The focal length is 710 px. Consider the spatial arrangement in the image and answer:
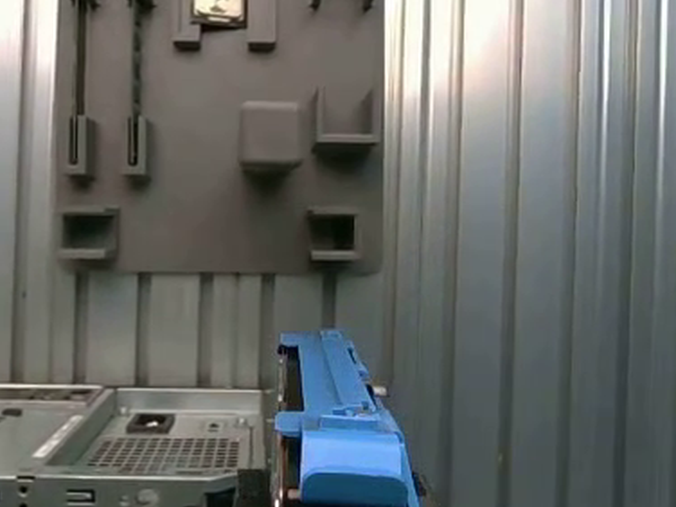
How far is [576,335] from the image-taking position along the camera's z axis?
484 millimetres

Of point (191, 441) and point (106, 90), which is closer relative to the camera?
point (191, 441)

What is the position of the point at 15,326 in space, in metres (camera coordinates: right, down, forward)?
(-0.208, 0.047, 0.449)

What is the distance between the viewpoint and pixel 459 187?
475mm

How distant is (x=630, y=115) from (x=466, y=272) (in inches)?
6.10

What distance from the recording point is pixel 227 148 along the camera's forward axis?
44.9 cm

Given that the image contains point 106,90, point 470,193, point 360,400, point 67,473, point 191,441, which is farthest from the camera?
point 470,193

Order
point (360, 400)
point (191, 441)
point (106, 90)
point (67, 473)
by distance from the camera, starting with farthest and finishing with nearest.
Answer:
1. point (106, 90)
2. point (191, 441)
3. point (67, 473)
4. point (360, 400)

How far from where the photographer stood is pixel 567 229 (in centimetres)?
48.3

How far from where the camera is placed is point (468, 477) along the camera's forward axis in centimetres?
47.8

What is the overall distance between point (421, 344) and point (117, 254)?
20.5cm

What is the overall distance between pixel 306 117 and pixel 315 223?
0.229 ft

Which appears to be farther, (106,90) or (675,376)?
(675,376)

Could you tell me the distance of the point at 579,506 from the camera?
1.598 feet

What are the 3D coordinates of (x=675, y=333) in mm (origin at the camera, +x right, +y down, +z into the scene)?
(226, 53, 491)

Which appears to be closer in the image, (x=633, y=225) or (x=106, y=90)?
(x=106, y=90)

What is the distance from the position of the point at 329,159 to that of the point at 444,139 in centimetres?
7.9

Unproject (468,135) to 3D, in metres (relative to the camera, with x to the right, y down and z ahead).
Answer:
(0.086, -0.078, 0.474)

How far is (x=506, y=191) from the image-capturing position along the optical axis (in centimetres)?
47.8

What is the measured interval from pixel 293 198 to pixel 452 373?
6.10 inches

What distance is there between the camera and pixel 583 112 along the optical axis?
48.1 cm

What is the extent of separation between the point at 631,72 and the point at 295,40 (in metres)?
0.23

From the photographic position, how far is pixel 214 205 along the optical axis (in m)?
0.45
